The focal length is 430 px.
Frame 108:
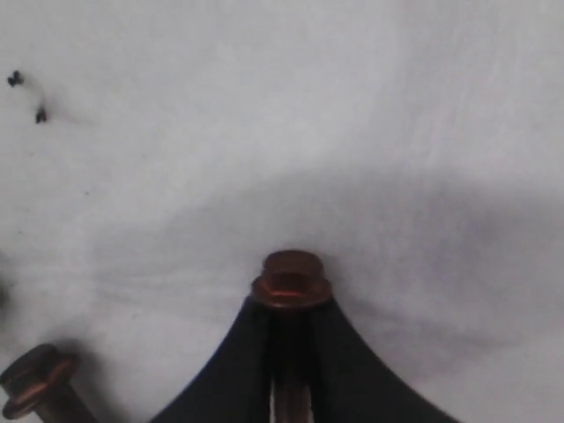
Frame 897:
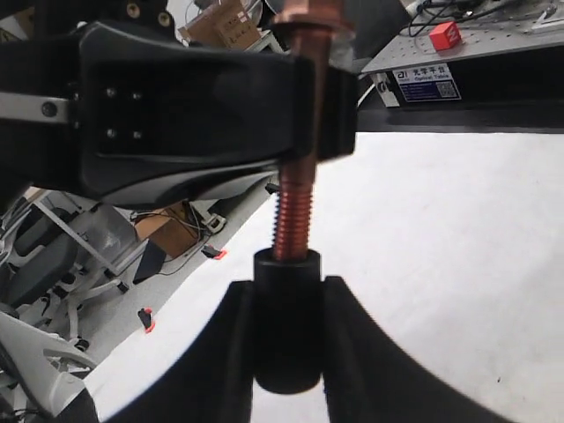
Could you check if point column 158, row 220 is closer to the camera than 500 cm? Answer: Yes.
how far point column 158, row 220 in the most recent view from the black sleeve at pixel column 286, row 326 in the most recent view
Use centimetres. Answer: About 218.4 cm, straight-line.
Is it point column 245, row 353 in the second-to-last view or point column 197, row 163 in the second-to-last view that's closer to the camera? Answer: Point column 245, row 353 in the second-to-last view.
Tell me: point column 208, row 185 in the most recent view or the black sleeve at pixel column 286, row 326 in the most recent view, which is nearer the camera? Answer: The black sleeve at pixel column 286, row 326 in the most recent view is nearer the lens.
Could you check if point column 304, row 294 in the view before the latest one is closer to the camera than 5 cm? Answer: No.
